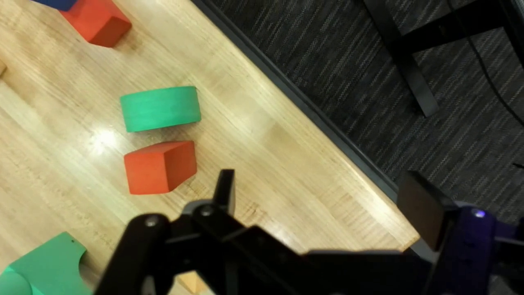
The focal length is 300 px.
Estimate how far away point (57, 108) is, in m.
0.342
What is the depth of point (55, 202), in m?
0.362
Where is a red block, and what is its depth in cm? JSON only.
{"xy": [161, 165], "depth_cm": 25.6}
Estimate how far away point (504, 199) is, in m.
1.309
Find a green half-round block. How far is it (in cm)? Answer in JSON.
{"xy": [161, 107], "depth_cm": 29.0}
